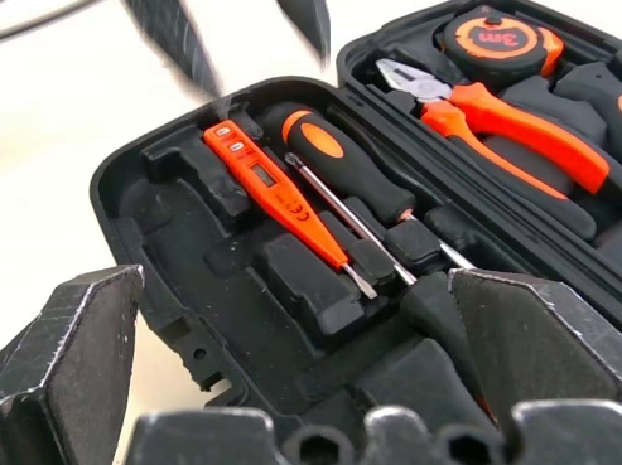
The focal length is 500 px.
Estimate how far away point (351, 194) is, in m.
0.236
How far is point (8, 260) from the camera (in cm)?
24.9
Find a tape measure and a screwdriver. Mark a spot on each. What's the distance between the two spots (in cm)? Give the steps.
Tape measure: at (498, 49), depth: about 27.7 cm
Screwdriver: at (260, 175), depth: about 23.5 cm
Gap in the image plane: about 15.2 cm
Depth gap = 27.7 - 23.5 = 4.2 cm
Total distance = sqrt(gap in the image plane^2 + depth gap^2) = sqrt(15.2^2 + 4.2^2) = 15.8 cm
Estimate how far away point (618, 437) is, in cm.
4.8
